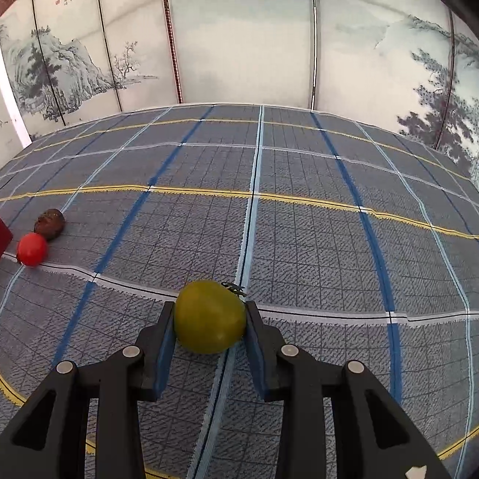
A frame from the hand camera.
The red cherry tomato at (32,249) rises 24 mm from the work surface.
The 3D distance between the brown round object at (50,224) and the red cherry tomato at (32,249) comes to 33 mm.
